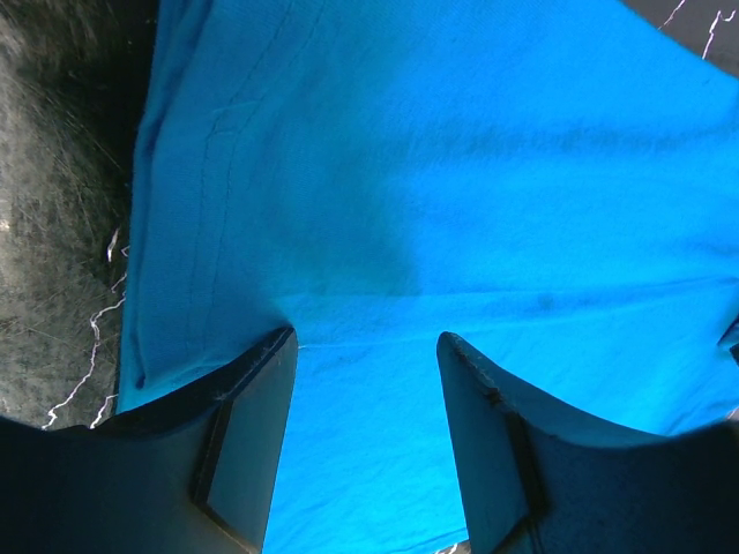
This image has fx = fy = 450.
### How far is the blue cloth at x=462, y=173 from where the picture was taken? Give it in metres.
around 0.148 m

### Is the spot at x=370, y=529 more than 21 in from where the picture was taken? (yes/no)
no

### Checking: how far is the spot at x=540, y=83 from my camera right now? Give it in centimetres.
around 14.2 cm

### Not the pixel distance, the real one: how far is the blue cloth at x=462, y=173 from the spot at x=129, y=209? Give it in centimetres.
around 9.9 cm

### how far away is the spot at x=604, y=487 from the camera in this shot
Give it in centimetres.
around 5.0 cm

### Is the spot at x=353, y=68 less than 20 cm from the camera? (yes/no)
yes

